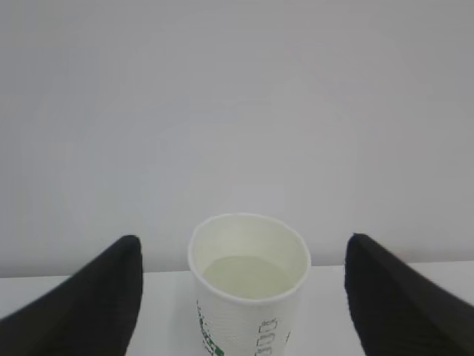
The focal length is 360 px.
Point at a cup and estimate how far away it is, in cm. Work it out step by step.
Pixel: (251, 318)
Opposite edges: (195, 284), (305, 284)
Apparent size = 305 - 195 = 110 px
Actual size ≈ 6.8 cm
Distance from the camera = focal length × actual size / apparent size = 360 × 6.8 / 110 = 22.3 cm
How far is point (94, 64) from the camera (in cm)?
30.1
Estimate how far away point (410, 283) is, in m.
0.086
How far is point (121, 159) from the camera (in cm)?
34.9
